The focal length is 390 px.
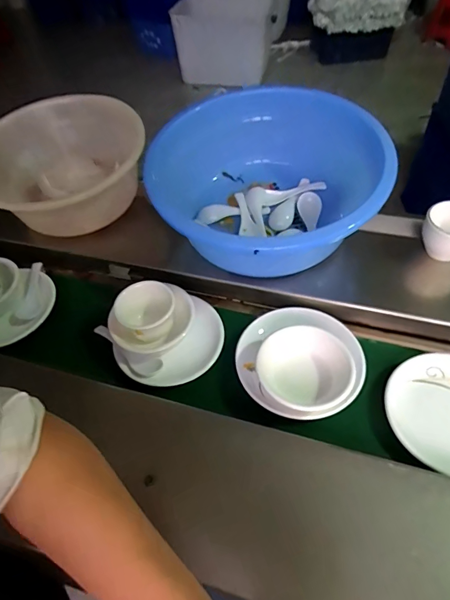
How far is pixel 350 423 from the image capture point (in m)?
0.447

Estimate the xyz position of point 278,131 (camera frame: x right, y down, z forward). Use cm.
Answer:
(8.5, -26.8, 64.6)

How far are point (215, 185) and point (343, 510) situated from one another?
0.528 metres

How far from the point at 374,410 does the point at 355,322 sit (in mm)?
133

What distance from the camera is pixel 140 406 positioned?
45.2cm

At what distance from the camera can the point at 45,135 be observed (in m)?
0.697

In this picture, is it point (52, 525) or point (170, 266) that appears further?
point (170, 266)

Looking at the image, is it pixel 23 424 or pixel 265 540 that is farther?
pixel 265 540

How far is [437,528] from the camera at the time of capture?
0.354m

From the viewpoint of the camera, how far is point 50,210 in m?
0.554

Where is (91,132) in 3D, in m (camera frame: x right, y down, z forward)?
(-0.229, -0.286, 0.689)

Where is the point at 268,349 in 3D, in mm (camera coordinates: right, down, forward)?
(53, 61, 478)

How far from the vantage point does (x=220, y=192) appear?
27.46 inches

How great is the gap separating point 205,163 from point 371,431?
477mm

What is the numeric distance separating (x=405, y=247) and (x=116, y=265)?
0.434 meters

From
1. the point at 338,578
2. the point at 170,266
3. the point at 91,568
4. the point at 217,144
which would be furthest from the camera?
the point at 217,144

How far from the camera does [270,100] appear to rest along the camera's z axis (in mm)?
612

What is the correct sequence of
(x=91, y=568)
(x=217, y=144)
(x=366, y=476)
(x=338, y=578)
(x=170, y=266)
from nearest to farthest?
1. (x=91, y=568)
2. (x=338, y=578)
3. (x=366, y=476)
4. (x=170, y=266)
5. (x=217, y=144)

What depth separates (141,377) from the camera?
49.1cm

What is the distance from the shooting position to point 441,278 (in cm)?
58.7

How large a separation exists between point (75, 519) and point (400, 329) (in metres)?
0.455

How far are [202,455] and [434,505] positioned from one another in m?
0.229

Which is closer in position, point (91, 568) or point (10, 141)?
point (91, 568)
